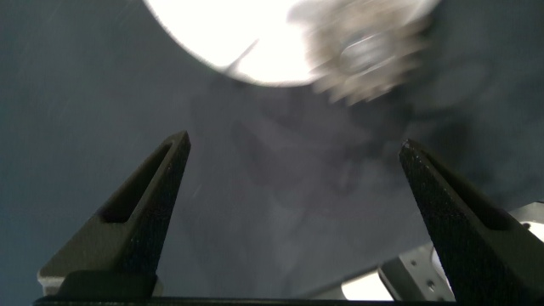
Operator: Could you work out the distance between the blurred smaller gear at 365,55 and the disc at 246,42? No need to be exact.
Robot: roughly 6 cm
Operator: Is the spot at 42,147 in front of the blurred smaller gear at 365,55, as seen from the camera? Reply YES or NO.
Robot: NO.
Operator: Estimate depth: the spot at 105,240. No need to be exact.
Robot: Close to 7 cm.
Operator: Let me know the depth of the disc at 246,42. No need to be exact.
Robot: Roughly 13 cm.
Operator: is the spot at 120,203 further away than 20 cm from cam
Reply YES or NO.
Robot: NO.
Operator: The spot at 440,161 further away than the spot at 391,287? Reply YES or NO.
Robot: NO.
